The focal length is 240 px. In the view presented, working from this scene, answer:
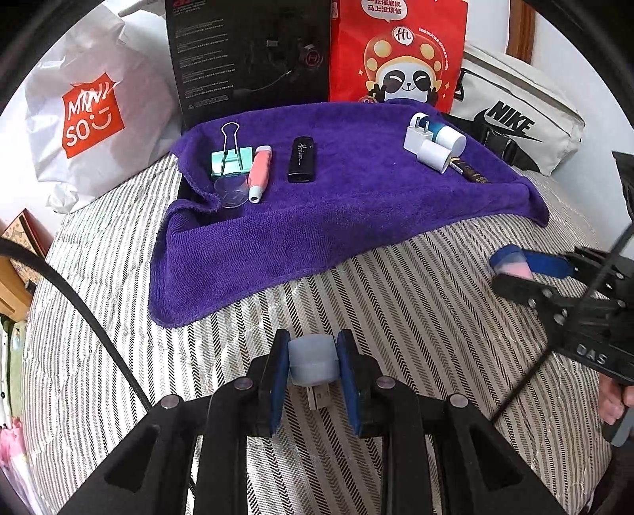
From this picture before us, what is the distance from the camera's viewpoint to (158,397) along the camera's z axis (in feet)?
0.343

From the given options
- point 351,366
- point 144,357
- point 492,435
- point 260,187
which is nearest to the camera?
point 492,435

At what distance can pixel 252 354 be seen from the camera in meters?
0.123

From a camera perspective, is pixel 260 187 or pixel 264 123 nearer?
pixel 260 187

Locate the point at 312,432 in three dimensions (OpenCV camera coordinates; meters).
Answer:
(0.000, 0.076, 0.099)

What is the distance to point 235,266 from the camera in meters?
0.134

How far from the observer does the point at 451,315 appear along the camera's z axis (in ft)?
0.439

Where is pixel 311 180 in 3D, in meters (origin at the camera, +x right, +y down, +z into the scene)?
(-0.001, -0.081, 0.197)

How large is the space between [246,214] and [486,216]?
0.223 meters

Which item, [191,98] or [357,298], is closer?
[357,298]

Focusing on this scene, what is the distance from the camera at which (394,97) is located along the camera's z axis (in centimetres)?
27.9

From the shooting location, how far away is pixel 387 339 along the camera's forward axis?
127 mm

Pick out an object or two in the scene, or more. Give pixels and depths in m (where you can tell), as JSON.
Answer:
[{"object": "clear cup", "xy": [232, 192]}, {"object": "black stick", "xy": [303, 159], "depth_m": 0.204}, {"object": "purple towel", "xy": [337, 222], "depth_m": 0.136}, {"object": "black box", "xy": [254, 56]}, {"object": "pink tube", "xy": [260, 172], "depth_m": 0.191}, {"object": "pale USB stick", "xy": [313, 363], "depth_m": 0.100}]

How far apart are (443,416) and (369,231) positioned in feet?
0.375

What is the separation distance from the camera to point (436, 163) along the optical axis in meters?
0.208

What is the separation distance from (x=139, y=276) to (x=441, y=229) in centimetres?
24.1

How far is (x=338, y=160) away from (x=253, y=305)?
0.167 meters

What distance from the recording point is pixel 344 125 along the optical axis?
26.8 cm
